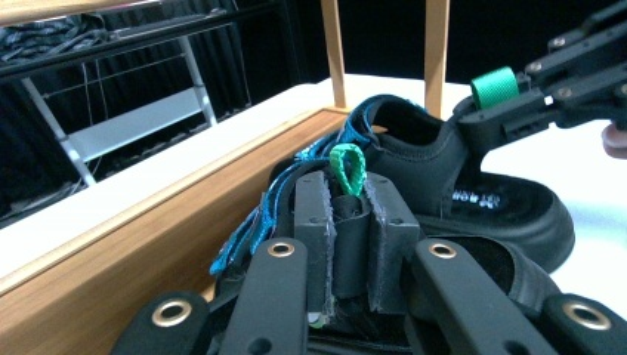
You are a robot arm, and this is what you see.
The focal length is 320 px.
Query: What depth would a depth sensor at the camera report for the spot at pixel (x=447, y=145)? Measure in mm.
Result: About 172 mm
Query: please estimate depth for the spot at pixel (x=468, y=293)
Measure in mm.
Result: About 57 mm
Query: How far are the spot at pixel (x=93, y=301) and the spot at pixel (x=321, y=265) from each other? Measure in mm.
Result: About 236 mm
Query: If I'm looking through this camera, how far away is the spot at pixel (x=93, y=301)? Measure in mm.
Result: About 233 mm
